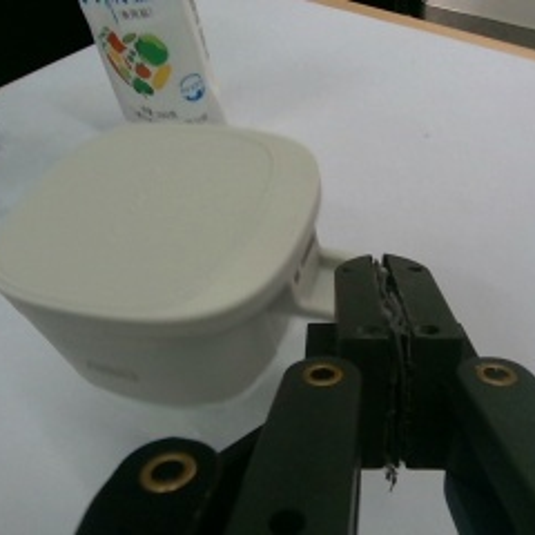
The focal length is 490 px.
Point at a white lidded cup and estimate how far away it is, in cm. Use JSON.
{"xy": [159, 257], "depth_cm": 12.5}
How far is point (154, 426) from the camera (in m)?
0.213
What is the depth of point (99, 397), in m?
0.225
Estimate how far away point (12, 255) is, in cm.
12.8
